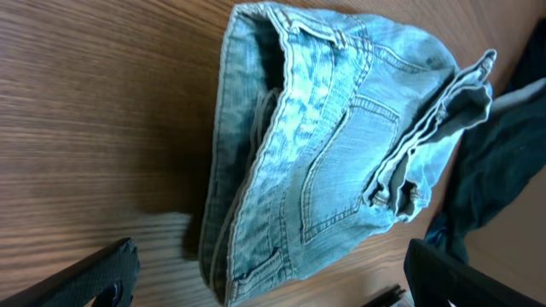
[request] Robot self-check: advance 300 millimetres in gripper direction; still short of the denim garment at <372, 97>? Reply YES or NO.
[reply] NO
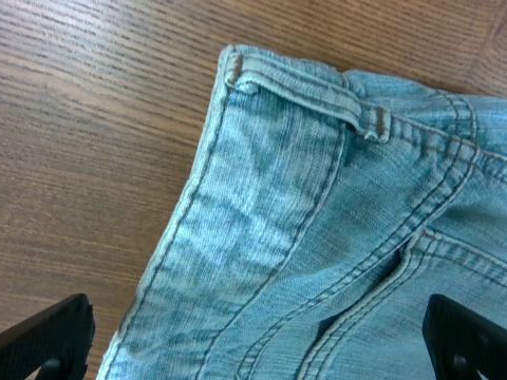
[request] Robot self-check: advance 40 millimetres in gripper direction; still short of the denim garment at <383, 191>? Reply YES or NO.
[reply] YES
